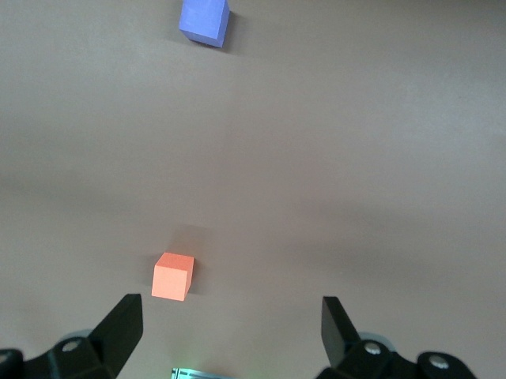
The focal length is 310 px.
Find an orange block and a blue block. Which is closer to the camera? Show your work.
Orange block: pixel (172, 268), depth: about 55.7 cm
Blue block: pixel (204, 17), depth: about 44.8 cm
Comparison: 44.8 < 55.7
Answer: blue block
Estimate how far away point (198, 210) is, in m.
0.584
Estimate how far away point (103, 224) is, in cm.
59.4
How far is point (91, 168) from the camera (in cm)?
56.7
